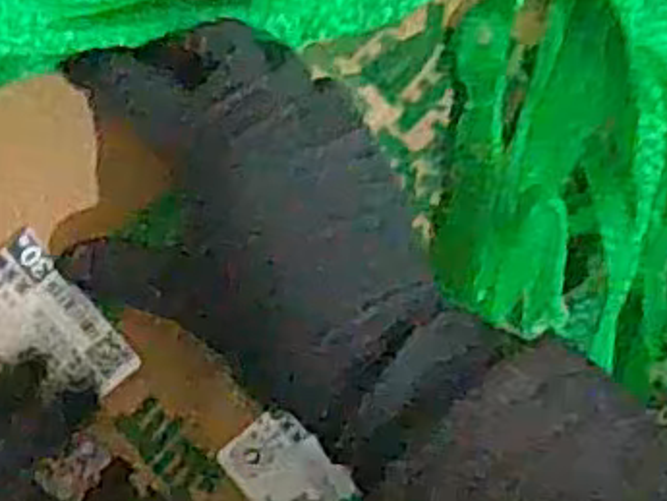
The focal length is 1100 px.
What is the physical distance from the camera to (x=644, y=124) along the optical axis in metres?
0.39

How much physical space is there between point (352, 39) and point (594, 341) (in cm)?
13.4

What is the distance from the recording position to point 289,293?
0.38 metres

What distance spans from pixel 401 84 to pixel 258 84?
2.01 inches

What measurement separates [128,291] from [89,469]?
62 millimetres

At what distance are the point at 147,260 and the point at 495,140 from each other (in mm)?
124

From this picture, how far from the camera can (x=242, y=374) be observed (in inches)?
14.87

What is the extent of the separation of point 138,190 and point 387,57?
0.325ft

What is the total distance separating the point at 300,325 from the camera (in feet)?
1.26

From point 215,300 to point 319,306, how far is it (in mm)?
36

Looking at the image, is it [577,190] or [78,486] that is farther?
[577,190]

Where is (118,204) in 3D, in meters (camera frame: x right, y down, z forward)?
(-0.073, -0.016, 0.369)

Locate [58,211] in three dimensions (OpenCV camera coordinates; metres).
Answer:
(-0.092, -0.013, 0.361)

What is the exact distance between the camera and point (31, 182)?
14.10 inches

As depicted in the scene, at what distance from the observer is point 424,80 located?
39.8 centimetres

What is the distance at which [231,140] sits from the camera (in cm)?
38.1

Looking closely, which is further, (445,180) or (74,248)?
(445,180)

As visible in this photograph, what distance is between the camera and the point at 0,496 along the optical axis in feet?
1.11

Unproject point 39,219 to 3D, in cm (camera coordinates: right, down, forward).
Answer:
(-9.8, -1.1, 35.8)

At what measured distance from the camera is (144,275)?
0.37 metres
